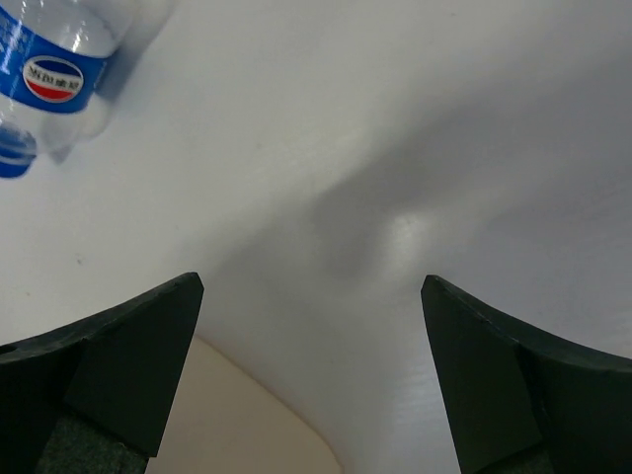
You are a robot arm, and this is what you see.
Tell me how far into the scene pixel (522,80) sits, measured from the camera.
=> approximately 6.1 inches
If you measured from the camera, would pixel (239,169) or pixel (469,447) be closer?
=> pixel (469,447)
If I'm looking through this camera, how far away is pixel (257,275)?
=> approximately 8.9 inches
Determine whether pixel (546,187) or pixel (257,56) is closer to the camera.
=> pixel (546,187)
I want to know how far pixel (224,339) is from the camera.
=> approximately 9.7 inches
